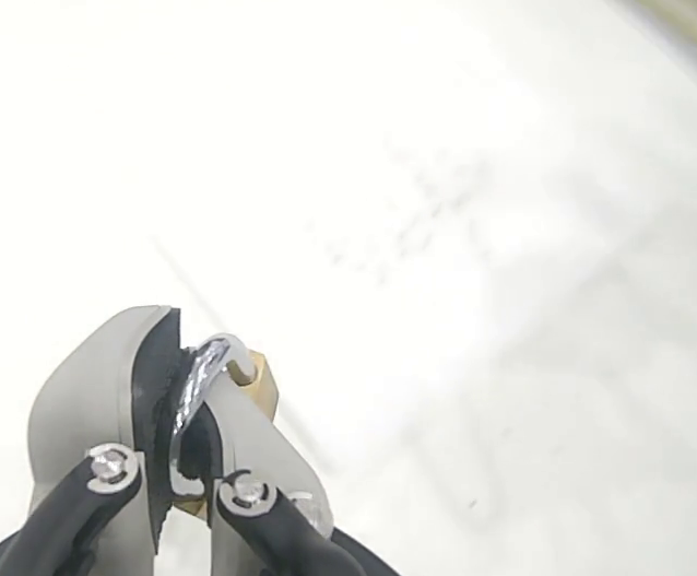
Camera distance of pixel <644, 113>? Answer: roughly 47.9 cm
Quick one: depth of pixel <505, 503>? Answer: roughly 24.4 cm
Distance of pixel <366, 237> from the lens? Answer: roughly 28.1 cm
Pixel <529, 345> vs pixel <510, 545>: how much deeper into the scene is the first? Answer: roughly 6.1 cm
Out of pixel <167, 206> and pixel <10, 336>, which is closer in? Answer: pixel <10, 336>
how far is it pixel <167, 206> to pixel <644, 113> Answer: roughly 39.5 cm
